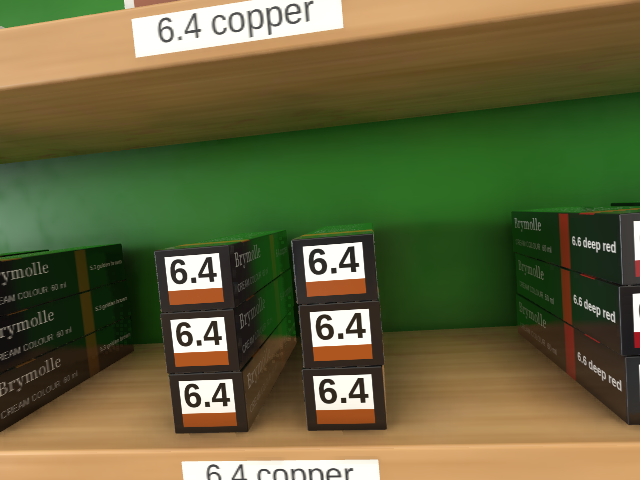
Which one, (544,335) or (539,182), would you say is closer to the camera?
(544,335)

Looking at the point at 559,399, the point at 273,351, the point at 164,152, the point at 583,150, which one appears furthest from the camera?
the point at 164,152

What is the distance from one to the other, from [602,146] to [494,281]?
14.3 centimetres

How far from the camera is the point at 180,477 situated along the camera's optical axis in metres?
0.216

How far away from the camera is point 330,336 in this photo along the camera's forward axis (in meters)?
0.216

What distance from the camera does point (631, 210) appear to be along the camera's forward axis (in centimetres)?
21.0

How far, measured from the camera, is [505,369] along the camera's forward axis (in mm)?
279

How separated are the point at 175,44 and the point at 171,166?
215 mm

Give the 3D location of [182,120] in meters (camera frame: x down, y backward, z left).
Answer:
(-0.087, -0.307, 0.101)

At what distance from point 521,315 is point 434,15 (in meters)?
0.248

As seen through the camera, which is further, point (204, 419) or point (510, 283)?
point (510, 283)

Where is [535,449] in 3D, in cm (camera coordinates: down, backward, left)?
(9.6, -19.3, -9.9)

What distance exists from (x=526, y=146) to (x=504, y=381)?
0.671 feet

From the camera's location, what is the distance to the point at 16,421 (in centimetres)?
26.2

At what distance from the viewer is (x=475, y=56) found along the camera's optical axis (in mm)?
224

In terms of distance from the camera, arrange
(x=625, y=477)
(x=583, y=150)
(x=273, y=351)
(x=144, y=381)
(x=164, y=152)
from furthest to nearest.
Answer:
(x=164, y=152)
(x=583, y=150)
(x=144, y=381)
(x=273, y=351)
(x=625, y=477)

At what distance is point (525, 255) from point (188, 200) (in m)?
0.297

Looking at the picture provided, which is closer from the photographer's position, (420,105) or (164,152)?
(420,105)

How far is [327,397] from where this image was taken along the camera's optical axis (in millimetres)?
219

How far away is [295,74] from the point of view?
227 mm

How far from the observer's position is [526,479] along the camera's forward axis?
0.194 m

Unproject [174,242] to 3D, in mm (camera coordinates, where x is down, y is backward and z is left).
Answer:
(2, -405, 140)

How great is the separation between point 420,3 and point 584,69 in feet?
0.486
